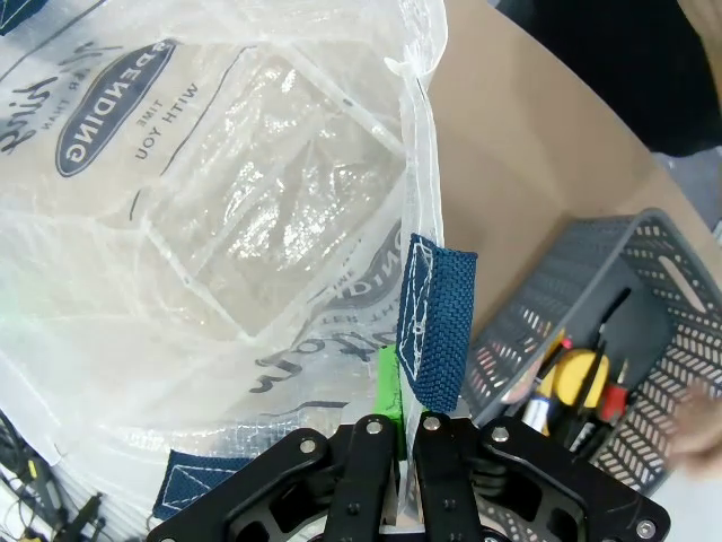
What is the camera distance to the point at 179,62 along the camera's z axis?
0.335m

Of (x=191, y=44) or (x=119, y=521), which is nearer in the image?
(x=191, y=44)

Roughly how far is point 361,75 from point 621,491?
36.6 centimetres

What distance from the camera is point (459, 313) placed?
10.5 cm

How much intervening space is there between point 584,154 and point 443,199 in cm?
16.2

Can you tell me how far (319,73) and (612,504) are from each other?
1.254 ft

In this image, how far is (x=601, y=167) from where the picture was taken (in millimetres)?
369

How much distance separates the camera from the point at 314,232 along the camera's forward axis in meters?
0.372

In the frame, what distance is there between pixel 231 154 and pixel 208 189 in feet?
0.133

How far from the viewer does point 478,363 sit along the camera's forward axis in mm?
351

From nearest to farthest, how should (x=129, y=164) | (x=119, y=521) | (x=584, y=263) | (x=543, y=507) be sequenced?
(x=543, y=507)
(x=584, y=263)
(x=129, y=164)
(x=119, y=521)

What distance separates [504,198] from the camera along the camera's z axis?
37.7 centimetres

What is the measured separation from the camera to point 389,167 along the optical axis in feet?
1.186

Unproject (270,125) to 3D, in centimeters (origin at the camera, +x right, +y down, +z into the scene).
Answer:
(-8.6, -14.3, 36.0)

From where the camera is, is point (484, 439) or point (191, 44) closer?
point (484, 439)

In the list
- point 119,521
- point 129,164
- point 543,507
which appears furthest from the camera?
point 119,521

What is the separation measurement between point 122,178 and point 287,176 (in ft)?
0.547

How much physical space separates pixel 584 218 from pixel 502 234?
0.086 metres

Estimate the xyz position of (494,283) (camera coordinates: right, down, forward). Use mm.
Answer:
(131, 5, 391)

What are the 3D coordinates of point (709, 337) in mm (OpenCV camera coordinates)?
(382, 64, 331)

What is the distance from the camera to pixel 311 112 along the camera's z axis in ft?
1.170

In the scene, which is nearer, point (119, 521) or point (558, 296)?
point (558, 296)

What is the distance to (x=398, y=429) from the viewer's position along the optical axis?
0.357ft
